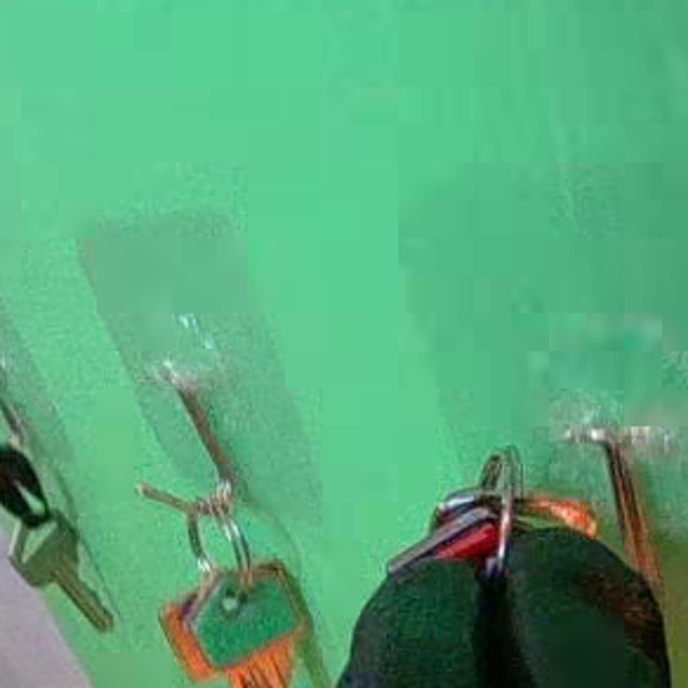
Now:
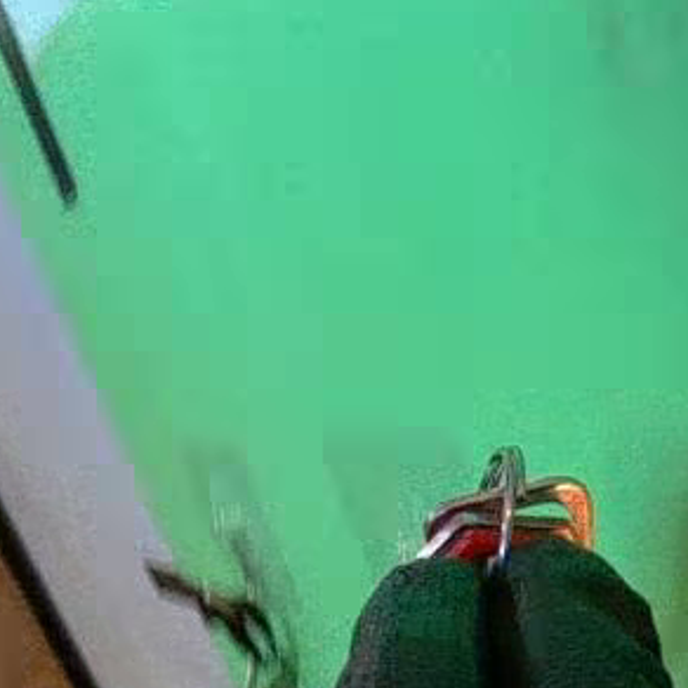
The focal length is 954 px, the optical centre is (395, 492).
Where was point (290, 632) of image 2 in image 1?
[65, 484]
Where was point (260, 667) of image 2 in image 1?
[31, 524]
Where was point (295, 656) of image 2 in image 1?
[72, 511]
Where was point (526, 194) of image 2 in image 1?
out of view
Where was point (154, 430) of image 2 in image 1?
out of view
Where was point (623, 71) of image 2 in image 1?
out of view
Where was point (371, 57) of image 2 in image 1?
out of view
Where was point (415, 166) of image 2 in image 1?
out of view
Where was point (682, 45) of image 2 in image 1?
out of view
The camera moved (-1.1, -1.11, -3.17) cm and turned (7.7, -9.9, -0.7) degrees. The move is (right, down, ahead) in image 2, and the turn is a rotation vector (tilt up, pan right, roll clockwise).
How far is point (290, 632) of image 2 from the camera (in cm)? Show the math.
Match in image 1: (65, 484)
Lens distortion: small
Corrected for the turn = (65, 484) rotated by (-7.7, 9.9, 0.7) degrees = (239, 608)
Parallax in x = 239 - 290 = -51 px
Pixels from centre = 239 - 395 = -156 px
Depth = (focal length * move right - pixels from centre * move ahead) / parallax = (954 * (-1.1) - (-156) * (-3.17)) / (-51) = (-1049.4 - 494.52) / (-51) = -1543.92 / (-51) = 30.3 cm
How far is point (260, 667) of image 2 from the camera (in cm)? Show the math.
Match in image 1: (31, 524)
Lens distortion: small
Corrected for the turn = (31, 524) rotated by (-7.7, 9.9, 0.7) degrees = (206, 646)
Parallax in x = 206 - 260 = -54 px
Pixels from centre = 206 - 395 = -189 px
Depth = (focal length * move right - pixels from centre * move ahead) / parallax = (954 * (-1.1) - (-189) * (-3.17)) / (-54) = (-1049.4 - 599.13) / (-54) = -1648.53 / (-54) = 30.5 cm
